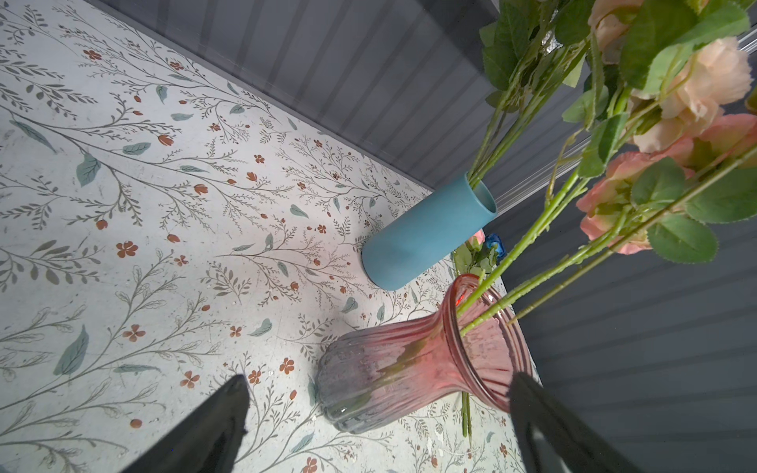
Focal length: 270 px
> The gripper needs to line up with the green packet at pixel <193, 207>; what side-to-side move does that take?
Not in frame.
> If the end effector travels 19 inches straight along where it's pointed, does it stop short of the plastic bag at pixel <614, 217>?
Plastic bag not visible.
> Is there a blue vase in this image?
Yes.
